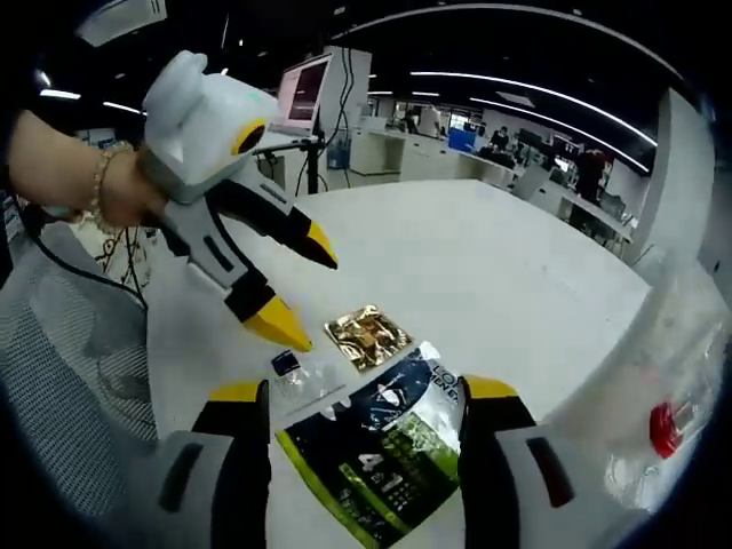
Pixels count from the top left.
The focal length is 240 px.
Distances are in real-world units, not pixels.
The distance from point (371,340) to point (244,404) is 16.0 centimeters.
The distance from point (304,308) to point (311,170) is 63.2 centimeters.
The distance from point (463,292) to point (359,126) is 369.5 centimeters.
